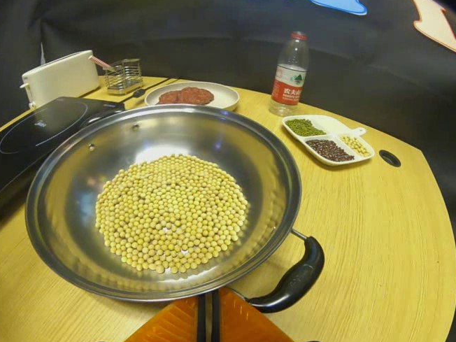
**Tell me the distance from the viewpoint to pixel (366, 256). Measure in millimeters. Number only.**
214

**Tell me the distance from the viewpoint to the bottle near (287, 75). Measure in millimeters. Number only.**
415

**Tell me the distance from the viewpoint to the wooden table near (389, 263). Measure in millimeters. Number only.**
204

**Tell me the distance from the viewpoint to the cooktop near (18, 151). Measure in millimeters. Number only.**
241

**Tell me the distance from the viewpoint to the toaster near (62, 77). Measure in millimeters. Number only.**
441

